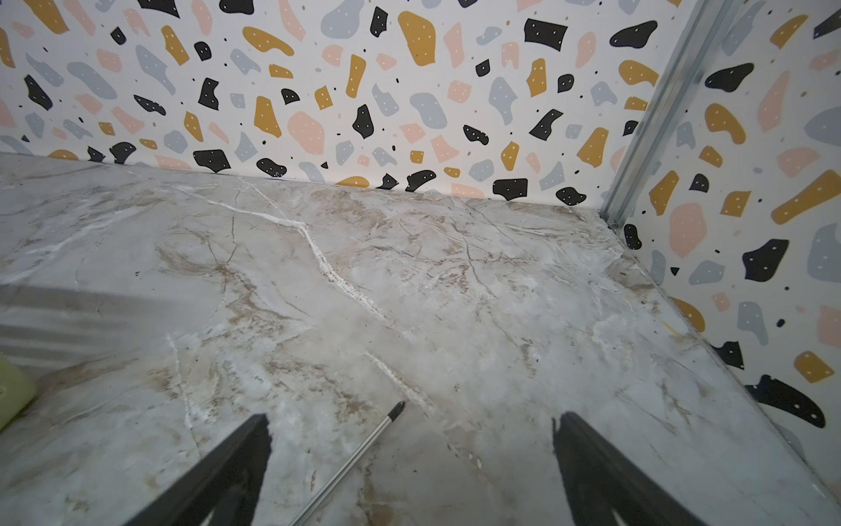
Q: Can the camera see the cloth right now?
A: no
